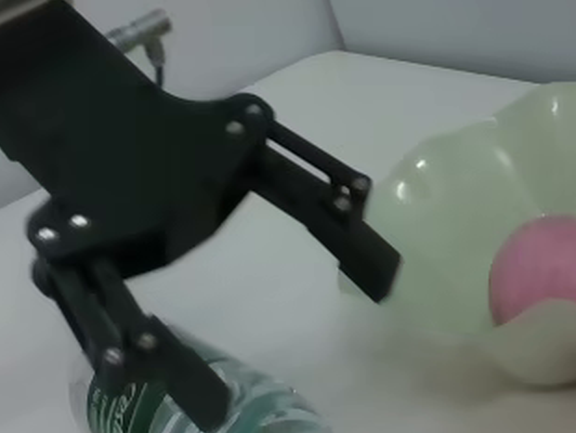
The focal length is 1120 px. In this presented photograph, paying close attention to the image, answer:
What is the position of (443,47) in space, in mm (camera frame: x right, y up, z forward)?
(115, 125, 832)

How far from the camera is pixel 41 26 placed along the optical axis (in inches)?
13.98

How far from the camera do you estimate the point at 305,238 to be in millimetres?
637

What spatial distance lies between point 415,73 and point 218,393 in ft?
1.783

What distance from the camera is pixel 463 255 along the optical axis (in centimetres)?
52.3

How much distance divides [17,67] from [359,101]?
49.0cm

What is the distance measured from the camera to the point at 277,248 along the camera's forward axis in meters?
0.637

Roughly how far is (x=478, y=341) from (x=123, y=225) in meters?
0.144

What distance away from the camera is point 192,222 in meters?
0.333

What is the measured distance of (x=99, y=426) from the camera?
45.6 cm

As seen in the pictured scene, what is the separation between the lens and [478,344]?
403 millimetres

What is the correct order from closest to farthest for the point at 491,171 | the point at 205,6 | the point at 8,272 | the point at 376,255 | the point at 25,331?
1. the point at 376,255
2. the point at 491,171
3. the point at 25,331
4. the point at 8,272
5. the point at 205,6

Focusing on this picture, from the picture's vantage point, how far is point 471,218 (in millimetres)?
533

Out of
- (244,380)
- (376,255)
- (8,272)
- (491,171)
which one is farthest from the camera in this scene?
(8,272)

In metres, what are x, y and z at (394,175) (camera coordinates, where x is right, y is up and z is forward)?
(0.051, 0.019, 0.531)

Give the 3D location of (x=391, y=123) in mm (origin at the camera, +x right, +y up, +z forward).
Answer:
(70, 63, 757)

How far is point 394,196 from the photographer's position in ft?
1.721

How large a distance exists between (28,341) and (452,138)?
26.4 centimetres

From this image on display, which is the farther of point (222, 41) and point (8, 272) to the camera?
point (222, 41)

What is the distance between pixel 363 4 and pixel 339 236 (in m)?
0.570

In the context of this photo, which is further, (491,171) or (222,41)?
(222,41)

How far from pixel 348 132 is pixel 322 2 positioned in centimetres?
22.9

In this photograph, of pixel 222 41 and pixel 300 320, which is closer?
pixel 300 320
